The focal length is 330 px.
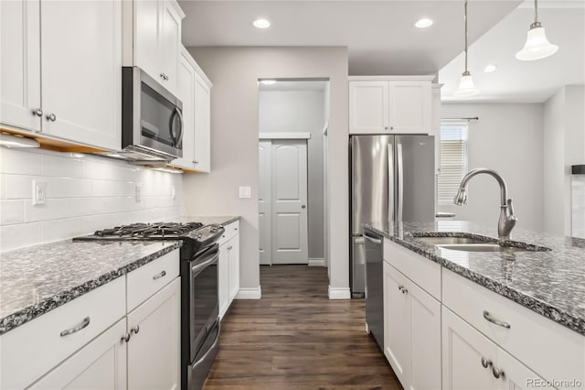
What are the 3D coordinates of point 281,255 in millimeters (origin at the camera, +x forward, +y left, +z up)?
(5410, 186, -991)

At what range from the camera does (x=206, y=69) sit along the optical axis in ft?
11.8

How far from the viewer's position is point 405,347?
176 centimetres

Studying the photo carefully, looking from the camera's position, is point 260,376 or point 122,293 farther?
point 260,376

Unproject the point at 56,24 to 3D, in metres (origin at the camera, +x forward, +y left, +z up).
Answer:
(1.25, 0.89, 0.64)

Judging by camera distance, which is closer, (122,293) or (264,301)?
(122,293)

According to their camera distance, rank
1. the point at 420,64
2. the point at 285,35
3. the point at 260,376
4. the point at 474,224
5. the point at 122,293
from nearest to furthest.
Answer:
the point at 122,293
the point at 260,376
the point at 474,224
the point at 285,35
the point at 420,64

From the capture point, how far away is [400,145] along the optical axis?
365 centimetres

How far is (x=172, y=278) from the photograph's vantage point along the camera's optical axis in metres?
1.59

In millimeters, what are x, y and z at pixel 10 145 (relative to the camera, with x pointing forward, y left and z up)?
(1357, 1153, 204)

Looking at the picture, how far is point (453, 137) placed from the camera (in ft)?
20.0

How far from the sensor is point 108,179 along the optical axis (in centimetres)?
212

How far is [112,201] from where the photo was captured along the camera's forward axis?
218 centimetres

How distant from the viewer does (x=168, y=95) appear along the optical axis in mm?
2162

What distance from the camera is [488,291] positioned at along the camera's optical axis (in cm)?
98

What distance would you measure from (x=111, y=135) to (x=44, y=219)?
504 millimetres

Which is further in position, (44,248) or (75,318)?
(44,248)

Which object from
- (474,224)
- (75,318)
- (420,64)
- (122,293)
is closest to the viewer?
(75,318)

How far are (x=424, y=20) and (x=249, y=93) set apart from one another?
6.04 ft

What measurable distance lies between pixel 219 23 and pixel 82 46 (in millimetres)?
1942

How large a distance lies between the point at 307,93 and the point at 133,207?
3717 mm

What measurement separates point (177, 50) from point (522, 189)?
6.35 meters

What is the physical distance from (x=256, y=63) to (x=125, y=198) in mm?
2068
